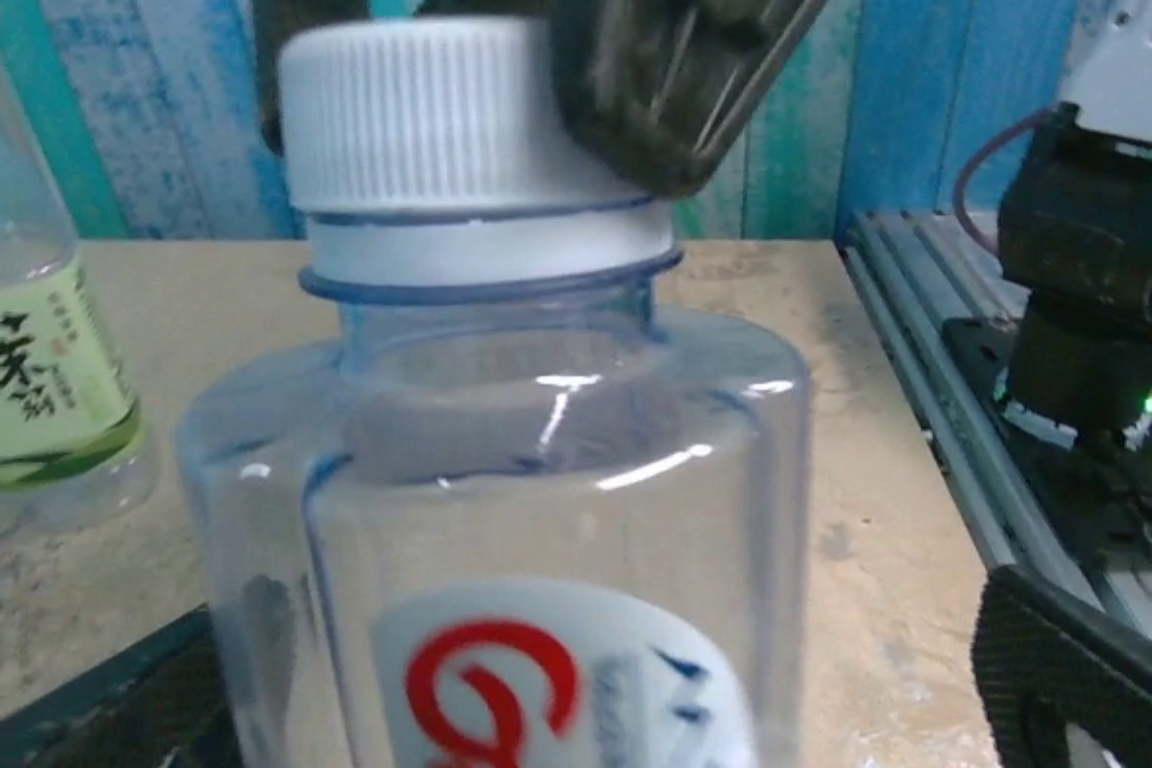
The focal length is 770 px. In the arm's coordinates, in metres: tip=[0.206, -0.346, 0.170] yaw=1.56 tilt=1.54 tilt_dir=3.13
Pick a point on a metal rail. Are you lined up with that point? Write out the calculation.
Metal rail: at (949, 406)
Spot straight below the gripper: below the image
Gap right in the image ≈ 0.164 m
Gap up in the image ≈ 0.281 m
Image right, in the arm's axes = (cos(yaw), sin(yaw)) = (cos(1.56), sin(1.56)) = (0.011, 1.000)
Image up, in the arm's axes = (-sin(yaw), cos(yaw)) = (-1.000, 0.011)
Move = gap right × image right + gap up × image up = 0.164 × (0.011, 1.000) + 0.281 × (-1.000, 0.011) = (-0.279, 0.167) m
Goal = tip + move = (0.206, -0.346) + (-0.279, 0.167) = (-0.073, -0.179) m
Length of the move = √((-0.279)² + 0.167²) = 0.325 m
Lined up (within 0.02 m)? 0.325 ≥ 0.02, so no
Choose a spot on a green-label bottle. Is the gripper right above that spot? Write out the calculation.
Green-label bottle: at (49, 365)
Spot straight below the gripper: below the image
Gap right in the image ≈ -0.236 m
Gap up in the image ≈ 0.191 m
Image right, in the arm's axes = (cos(yaw), sin(yaw)) = (cos(1.56), sin(1.56)) = (0.011, 1.000)
Image up, in the arm's axes = (-sin(yaw), cos(yaw)) = (-1.000, 0.011)
Move = gap right × image right + gap up × image up = -0.236 × (0.011, 1.000) + 0.191 × (-1.000, 0.011) = (-0.194, -0.234) m
Goal = tip + move = (0.206, -0.346) + (-0.194, -0.234) = (0.012, -0.580) m
Length of the move = √((-0.194)² + (-0.234)²) = 0.304 m
Lined up (within 0.02 m)? 0.304 ≥ 0.02, so no
